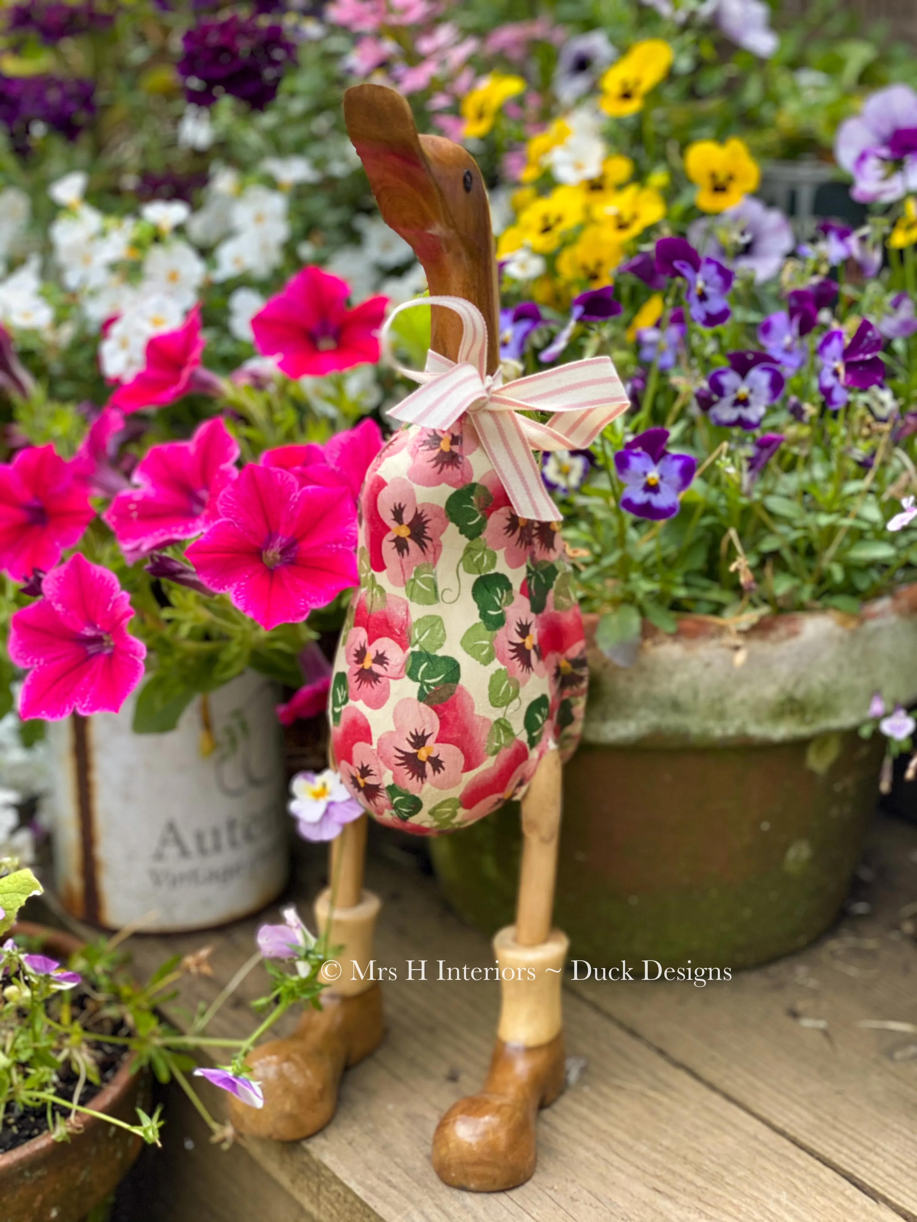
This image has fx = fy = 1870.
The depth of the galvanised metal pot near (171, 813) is 97.3 cm.
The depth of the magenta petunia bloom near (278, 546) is 76.8 cm.
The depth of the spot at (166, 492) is 82.2 cm.
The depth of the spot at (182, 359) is 92.6 cm.
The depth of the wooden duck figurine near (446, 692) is 74.7 cm.
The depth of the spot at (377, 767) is 75.9 cm.
